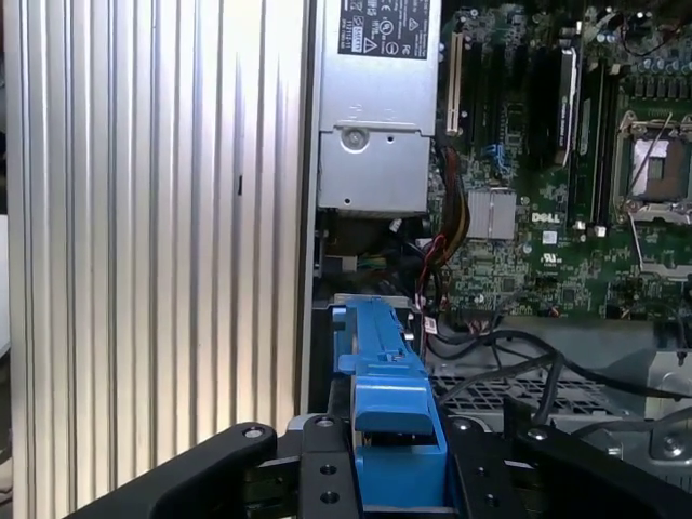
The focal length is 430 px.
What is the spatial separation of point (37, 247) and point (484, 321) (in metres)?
0.46

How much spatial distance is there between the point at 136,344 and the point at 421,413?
0.41 m

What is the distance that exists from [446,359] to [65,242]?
40.6 centimetres

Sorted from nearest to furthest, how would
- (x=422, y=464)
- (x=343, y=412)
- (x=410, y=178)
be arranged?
1. (x=422, y=464)
2. (x=343, y=412)
3. (x=410, y=178)

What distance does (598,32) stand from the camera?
39.2 centimetres

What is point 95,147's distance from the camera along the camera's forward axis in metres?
0.43

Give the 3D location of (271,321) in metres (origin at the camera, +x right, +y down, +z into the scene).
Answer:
(-0.076, 0.058, 0.443)

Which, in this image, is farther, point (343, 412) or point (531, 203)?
point (531, 203)

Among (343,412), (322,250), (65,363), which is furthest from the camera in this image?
(65,363)

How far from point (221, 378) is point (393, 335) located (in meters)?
0.32

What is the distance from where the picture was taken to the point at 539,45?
39.4 cm

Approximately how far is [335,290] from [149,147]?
0.28m

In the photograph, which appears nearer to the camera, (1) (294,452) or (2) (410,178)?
(1) (294,452)

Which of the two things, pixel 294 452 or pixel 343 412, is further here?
pixel 343 412

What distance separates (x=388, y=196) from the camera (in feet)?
0.83

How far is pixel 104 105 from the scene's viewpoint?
42.7 centimetres

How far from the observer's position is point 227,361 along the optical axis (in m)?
0.44

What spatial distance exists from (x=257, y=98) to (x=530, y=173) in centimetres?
27.6

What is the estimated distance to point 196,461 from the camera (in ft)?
0.31

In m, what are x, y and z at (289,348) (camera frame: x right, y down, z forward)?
(-0.058, 0.086, 0.445)

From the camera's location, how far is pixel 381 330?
7.04 inches

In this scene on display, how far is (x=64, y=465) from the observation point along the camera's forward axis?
44.1 cm

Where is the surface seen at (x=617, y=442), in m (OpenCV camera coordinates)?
(0.195, 0.127, 0.304)
